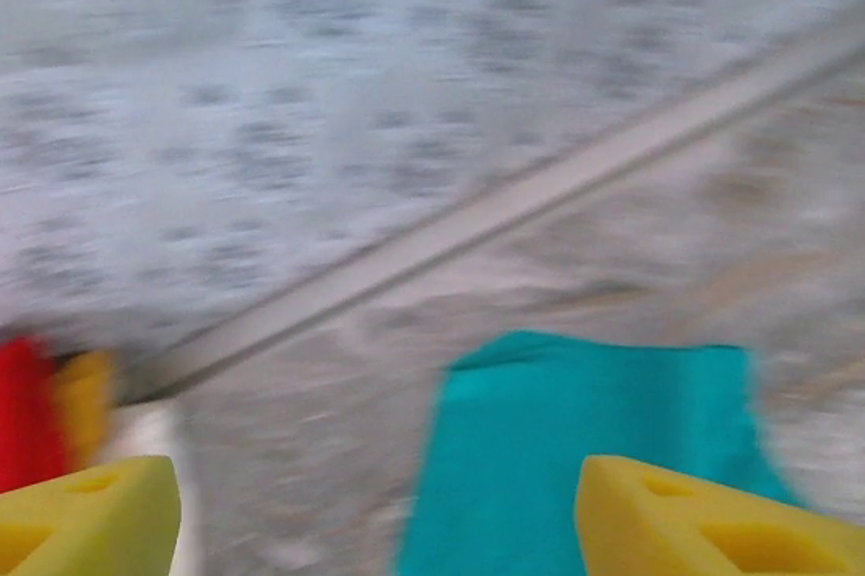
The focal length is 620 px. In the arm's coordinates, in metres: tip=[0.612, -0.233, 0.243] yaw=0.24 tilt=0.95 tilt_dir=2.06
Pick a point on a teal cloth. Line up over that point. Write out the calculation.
Teal cloth: at (491, 565)
Where the gripper would land: (533, 542)
Gap right in the picture ≈ -0.020 m
Gap up in the picture ≈ -0.010 m
Picture right, in the arm's axes = (cos(yaw), sin(yaw)) = (cos(0.24), sin(0.24)) = (0.971, 0.238)
Picture up, in the arm's axes = (-sin(yaw), cos(yaw)) = (-0.238, 0.971)
Move = gap right · picture right + gap up · picture up = -0.020 · (0.971, 0.238) + (-0.010) · (-0.238, 0.971) = (-0.017, -0.014) m
Goal = tip + move = (0.612, -0.233) + (-0.017, -0.014) = (0.595, -0.247) m
Length of the move = √((-0.017)² + (-0.014)²) = 0.022 m
Lined up to begin with (within 0.02 m)? 0.022 ≥ 0.02, so no
